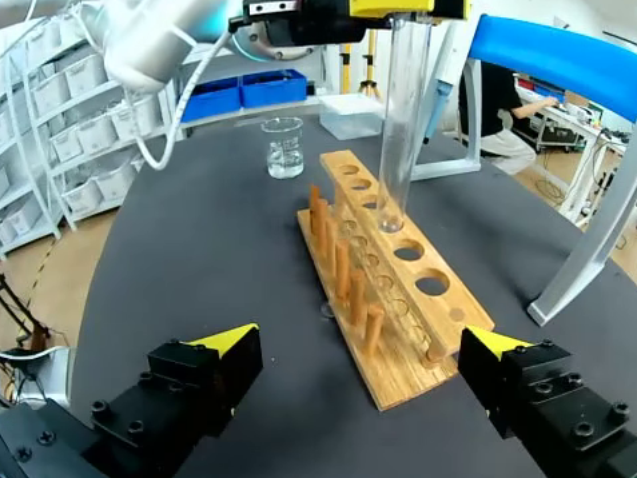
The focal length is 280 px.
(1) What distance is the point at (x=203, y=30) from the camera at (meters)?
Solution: approximately 0.219 meters
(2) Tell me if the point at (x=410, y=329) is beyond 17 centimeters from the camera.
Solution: yes
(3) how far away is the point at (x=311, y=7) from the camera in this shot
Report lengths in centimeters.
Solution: approximately 13.6 centimeters
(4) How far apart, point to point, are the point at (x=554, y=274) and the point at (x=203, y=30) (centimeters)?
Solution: approximately 48.5 centimeters
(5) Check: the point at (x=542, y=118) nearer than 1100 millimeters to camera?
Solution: no
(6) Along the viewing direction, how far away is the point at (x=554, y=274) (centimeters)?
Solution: approximately 24.5 centimeters
